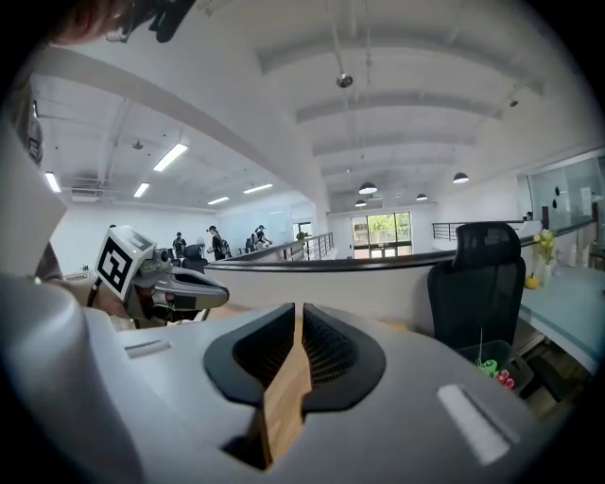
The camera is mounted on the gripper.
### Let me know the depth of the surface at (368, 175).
536.5 centimetres

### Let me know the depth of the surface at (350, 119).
270.1 centimetres

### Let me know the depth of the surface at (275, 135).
196.3 centimetres

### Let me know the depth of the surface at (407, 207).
568.3 centimetres

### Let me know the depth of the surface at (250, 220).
620.1 centimetres

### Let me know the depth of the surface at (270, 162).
180.1 centimetres

